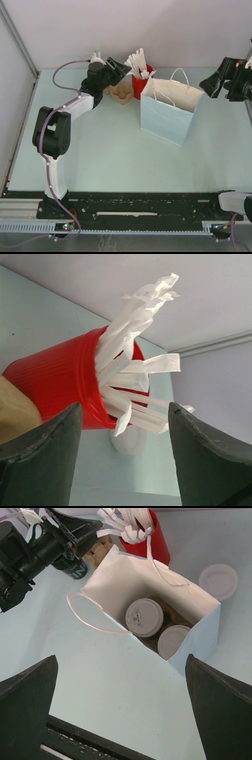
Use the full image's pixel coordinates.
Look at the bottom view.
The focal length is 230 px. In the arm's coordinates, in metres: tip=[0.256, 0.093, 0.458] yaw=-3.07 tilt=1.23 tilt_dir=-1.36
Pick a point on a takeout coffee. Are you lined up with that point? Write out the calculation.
Takeout coffee: pixel (143, 618)
Where the gripper would land if lowered vertically: (189, 693)
Gap right in the picture ~ -0.076 m
Gap up in the picture ~ 0.165 m
Picture right, in the arm's axes = (cos(yaw), sin(yaw)) = (cos(-3.07), sin(-3.07)) = (-0.997, -0.072)
Picture up, in the arm's axes = (-sin(yaw), cos(yaw)) = (0.072, -0.997)
Move = gap right * picture right + gap up * picture up = -0.076 * (-0.997, -0.072) + 0.165 * (0.072, -0.997) = (0.088, -0.159) m
Target = tip + move = (0.256, 0.093) + (0.088, -0.159) = (0.344, -0.066) m
Distance to move = sqrt(0.088**2 + (-0.159)**2) = 0.182 m
Lined up (within 0.02 m)? 0.182 >= 0.02, so no
